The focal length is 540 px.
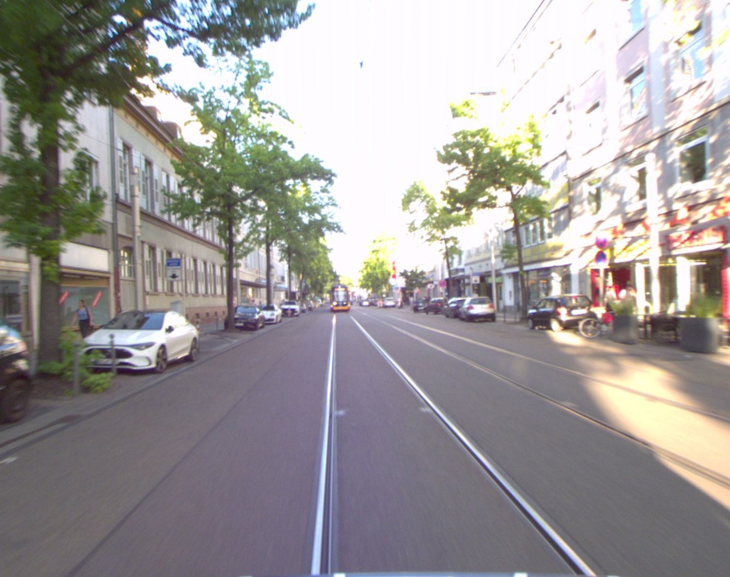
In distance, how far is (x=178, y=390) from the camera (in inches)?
414

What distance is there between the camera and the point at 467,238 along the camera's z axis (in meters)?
54.7

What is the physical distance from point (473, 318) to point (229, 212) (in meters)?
15.0

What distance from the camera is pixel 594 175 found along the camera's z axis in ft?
93.9

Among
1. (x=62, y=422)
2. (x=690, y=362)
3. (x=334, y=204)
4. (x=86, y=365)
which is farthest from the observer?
(x=334, y=204)

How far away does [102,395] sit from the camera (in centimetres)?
963

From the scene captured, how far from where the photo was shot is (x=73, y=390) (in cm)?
952

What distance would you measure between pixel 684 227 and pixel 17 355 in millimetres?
22349

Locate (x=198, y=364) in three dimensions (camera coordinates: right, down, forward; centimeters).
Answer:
(-479, 218, 1501)

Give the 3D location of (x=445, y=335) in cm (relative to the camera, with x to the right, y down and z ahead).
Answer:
(323, 193, 2198)

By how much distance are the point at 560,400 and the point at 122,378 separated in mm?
9538

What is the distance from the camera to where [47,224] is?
9.72 meters

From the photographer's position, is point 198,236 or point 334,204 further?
point 334,204

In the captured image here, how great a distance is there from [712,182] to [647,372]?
39.9 feet

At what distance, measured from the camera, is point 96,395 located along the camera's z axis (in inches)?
373

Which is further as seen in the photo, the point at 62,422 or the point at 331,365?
the point at 331,365

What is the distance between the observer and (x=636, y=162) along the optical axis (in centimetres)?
2478

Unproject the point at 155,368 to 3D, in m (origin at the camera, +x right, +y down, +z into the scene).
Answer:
(-4.79, 1.84, 11.90)

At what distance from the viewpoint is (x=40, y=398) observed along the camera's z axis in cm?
899

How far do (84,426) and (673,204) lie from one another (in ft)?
73.6

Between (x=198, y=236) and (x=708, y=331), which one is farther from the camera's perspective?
(x=198, y=236)

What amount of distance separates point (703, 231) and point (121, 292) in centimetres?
2349

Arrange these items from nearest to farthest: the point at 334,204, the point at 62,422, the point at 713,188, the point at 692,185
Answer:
1. the point at 62,422
2. the point at 713,188
3. the point at 692,185
4. the point at 334,204
